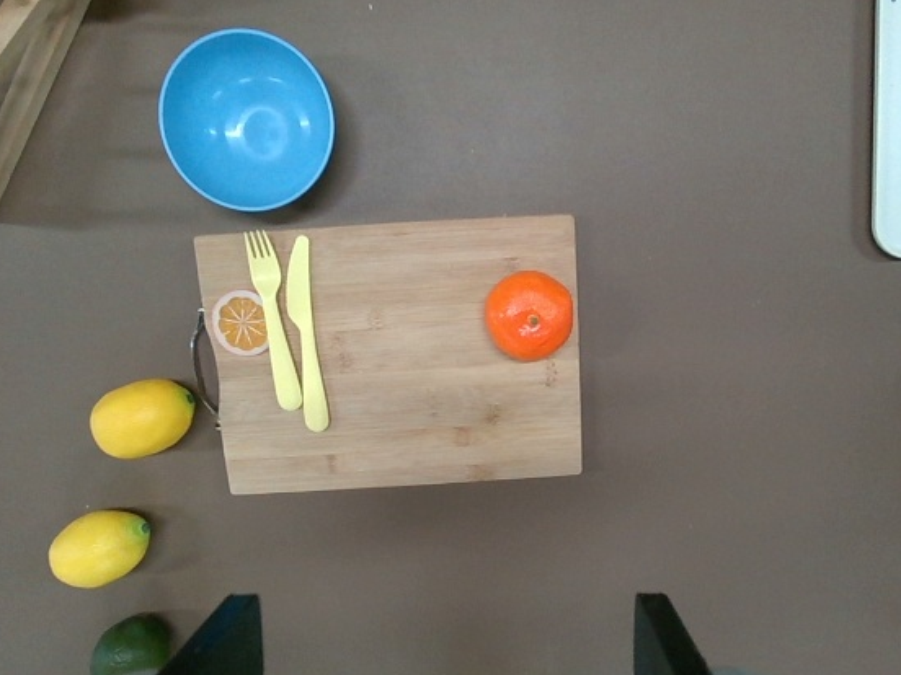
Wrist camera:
In the left-right direction, the cutting board near (431, 406) is displaced from the claw by 4 centimetres to the left.
In the gripper's forward direction, the gap from the tips to the orange near (529, 304) measures 35 centimetres.
Relative to the jaws, the side-to-side position of the orange near (529, 304) is 4 centimetres to the right.
The along-axis distance from the fingertips to the cutting board near (431, 406) works out to 41 centimetres.
